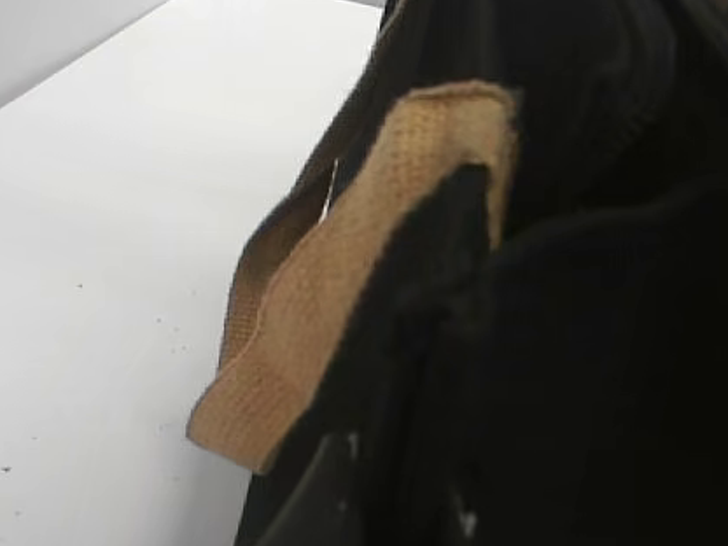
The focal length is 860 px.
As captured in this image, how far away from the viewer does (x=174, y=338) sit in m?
0.36

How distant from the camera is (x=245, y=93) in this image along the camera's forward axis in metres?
0.56

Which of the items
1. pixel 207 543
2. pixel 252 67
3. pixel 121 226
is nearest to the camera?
pixel 207 543

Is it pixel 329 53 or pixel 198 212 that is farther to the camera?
pixel 329 53

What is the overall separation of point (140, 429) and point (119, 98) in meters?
0.27

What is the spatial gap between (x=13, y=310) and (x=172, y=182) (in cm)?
12.8

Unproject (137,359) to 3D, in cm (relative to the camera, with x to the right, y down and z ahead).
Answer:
(-9.1, 3.5, 34.7)

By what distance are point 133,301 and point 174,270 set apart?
1.16 inches

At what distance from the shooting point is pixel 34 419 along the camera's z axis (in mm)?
314

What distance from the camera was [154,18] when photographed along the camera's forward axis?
2.071 feet

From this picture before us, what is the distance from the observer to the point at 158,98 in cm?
53.6

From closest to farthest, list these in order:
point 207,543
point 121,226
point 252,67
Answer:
1. point 207,543
2. point 121,226
3. point 252,67

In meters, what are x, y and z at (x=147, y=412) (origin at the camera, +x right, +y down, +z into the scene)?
(-0.081, 0.052, 0.326)

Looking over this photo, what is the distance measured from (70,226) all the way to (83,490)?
16.0cm

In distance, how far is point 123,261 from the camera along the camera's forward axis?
397 mm

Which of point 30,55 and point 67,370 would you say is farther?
point 30,55

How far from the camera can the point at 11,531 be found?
276 millimetres

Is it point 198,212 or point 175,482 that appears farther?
point 198,212

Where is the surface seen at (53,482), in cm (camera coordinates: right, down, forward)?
(-10.4, 7.0, 29.3)

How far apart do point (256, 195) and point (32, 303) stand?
141mm

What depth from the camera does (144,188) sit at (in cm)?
45.1

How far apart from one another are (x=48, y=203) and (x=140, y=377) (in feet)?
0.43

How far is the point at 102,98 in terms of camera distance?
521 millimetres
